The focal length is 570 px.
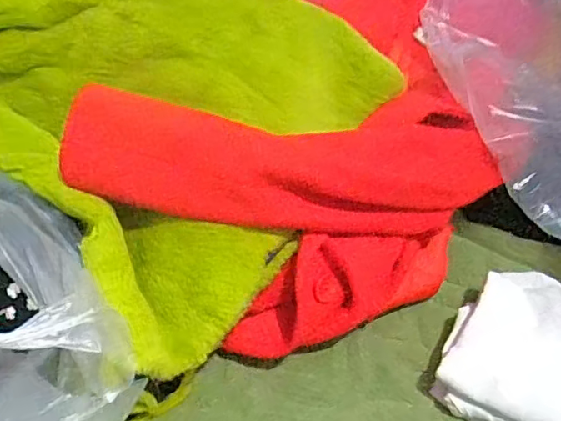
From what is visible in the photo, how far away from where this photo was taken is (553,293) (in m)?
0.629

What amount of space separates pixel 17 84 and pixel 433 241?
21.89 inches

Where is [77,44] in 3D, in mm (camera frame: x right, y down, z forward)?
(-229, -184, 710)

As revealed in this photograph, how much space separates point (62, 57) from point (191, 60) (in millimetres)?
177

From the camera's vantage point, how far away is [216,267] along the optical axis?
0.560 m

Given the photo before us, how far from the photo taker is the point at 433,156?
59.8 centimetres

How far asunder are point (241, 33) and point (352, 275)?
0.275 m

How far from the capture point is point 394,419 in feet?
1.907

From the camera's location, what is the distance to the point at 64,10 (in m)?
0.742

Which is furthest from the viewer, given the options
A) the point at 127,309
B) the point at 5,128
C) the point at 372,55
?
the point at 5,128

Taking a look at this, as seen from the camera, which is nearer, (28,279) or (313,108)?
(28,279)

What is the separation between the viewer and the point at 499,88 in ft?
2.041

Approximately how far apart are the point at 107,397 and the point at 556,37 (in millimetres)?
601

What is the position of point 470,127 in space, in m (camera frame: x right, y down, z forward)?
(0.198, -0.083, 0.599)

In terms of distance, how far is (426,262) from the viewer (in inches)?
26.41

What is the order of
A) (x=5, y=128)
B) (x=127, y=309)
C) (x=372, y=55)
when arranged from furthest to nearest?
(x=5, y=128) → (x=372, y=55) → (x=127, y=309)

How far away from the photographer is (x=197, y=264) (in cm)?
56.6

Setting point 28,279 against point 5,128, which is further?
point 5,128

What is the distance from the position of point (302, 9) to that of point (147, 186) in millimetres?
254

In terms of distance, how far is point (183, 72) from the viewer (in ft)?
2.105

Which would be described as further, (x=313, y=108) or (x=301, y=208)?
(x=313, y=108)

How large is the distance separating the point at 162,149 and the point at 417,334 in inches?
14.13

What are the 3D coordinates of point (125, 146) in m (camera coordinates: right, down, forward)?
(-0.150, -0.059, 0.590)
